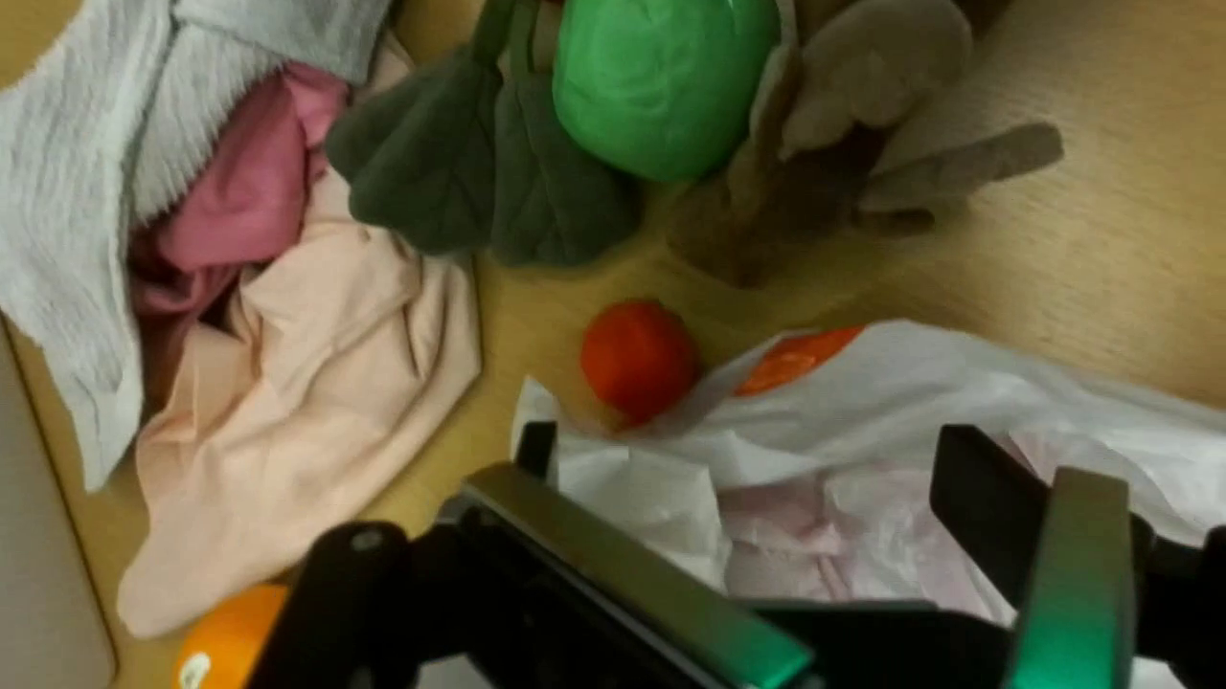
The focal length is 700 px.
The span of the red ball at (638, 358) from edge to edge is 4.5 cm.
